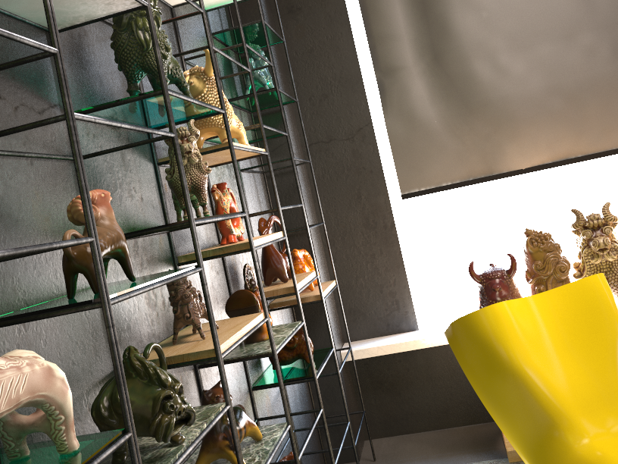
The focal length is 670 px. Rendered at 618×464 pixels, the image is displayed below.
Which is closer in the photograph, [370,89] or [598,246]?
[598,246]

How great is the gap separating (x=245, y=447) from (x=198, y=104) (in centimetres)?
100

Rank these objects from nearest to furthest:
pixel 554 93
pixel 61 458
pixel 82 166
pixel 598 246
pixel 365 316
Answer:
1. pixel 61 458
2. pixel 82 166
3. pixel 598 246
4. pixel 554 93
5. pixel 365 316

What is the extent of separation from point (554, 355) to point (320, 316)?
144cm

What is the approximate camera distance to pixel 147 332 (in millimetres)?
1905

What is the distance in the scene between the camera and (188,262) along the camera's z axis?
7.17 feet

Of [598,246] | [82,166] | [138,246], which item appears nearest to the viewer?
[82,166]

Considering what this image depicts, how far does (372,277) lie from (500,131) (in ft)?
3.57

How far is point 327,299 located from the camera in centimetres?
373

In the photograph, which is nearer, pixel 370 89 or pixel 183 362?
pixel 183 362

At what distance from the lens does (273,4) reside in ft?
12.8

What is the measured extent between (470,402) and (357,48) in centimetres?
213

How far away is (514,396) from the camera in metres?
2.42

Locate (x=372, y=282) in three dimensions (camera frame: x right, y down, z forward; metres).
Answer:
(0.36, 0.29, 3.91)

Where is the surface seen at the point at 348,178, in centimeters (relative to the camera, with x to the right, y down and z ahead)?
(23, -31, 389)

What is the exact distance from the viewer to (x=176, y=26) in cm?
264

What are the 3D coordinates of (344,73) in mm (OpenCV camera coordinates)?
(211, -921, 3855)

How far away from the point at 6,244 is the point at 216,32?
6.71ft

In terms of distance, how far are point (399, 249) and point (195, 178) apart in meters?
2.19

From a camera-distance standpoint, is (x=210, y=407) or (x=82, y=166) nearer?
(x=82, y=166)

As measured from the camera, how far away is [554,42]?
3647 millimetres

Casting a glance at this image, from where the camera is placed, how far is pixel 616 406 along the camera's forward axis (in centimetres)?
244

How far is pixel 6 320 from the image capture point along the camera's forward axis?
1214 millimetres
